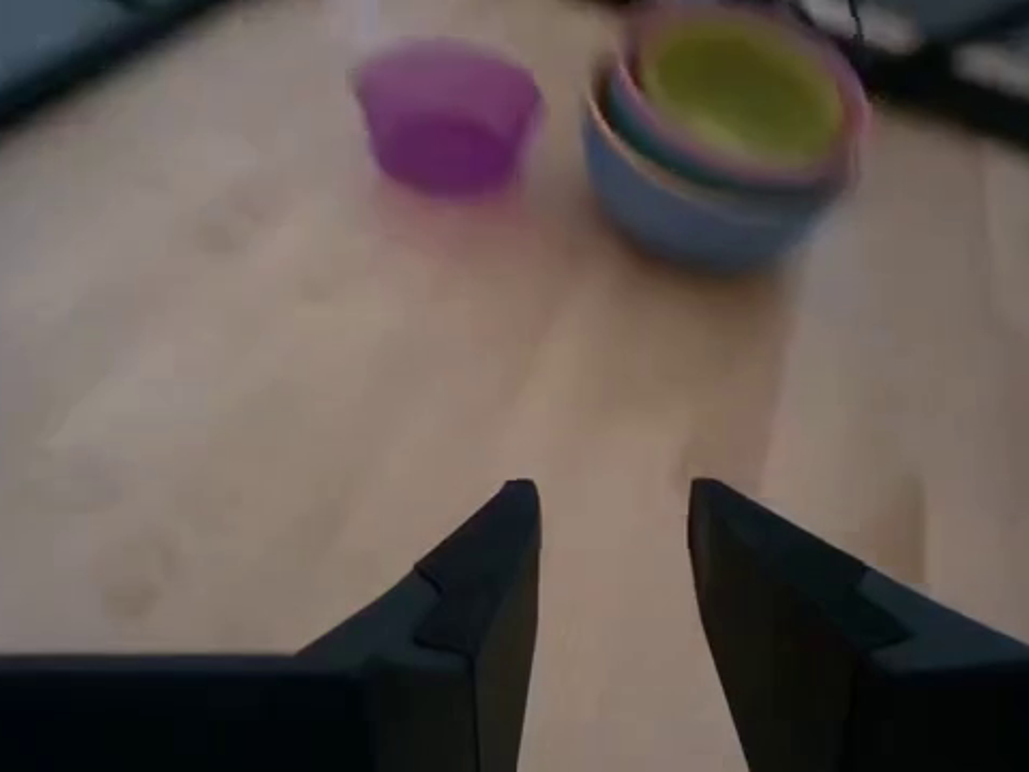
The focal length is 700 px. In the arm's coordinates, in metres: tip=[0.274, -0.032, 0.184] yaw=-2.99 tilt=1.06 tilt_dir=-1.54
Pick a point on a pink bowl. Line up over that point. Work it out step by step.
Pink bowl: pixel (449, 97)
Spot straight below the gripper: below the image
Error right in the image ≈ -0.055 m
Error up in the image ≈ 0.418 m
Image right, in the arm's axes = (cos(yaw), sin(yaw)) = (cos(-2.99), sin(-2.99)) = (-0.989, -0.151)
Image up, in the arm's axes = (-sin(yaw), cos(yaw)) = (0.151, -0.989)
Move = error right × image right + error up × image up = -0.055 × (-0.989, -0.151) + 0.418 × (0.151, -0.989) = (0.118, -0.405) m
Target = tip + move = (0.274, -0.032) + (0.118, -0.405) = (0.392, -0.437) m
Distance to move = √(0.118² + (-0.405)²) = 0.422 m
Lined up to begin with (within 0.02 m)? 0.422 ≥ 0.02, so no
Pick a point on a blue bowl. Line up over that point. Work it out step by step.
Blue bowl: pixel (710, 228)
Spot straight below the gripper: below the image
Error right in the image ≈ 0.102 m
Error up in the image ≈ 0.264 m
Image right, in the arm's axes = (cos(yaw), sin(yaw)) = (cos(-2.99), sin(-2.99)) = (-0.989, -0.151)
Image up, in the arm's axes = (-sin(yaw), cos(yaw)) = (0.151, -0.989)
Move = error right × image right + error up × image up = 0.102 × (-0.989, -0.151) + 0.264 × (0.151, -0.989) = (-0.061, -0.276) m
Target = tip + move = (0.274, -0.032) + (-0.061, -0.276) = (0.213, -0.308) m
Distance to move = √((-0.061)² + (-0.276)²) = 0.283 m
Lined up to begin with (within 0.02 m)? 0.283 ≥ 0.02, so no
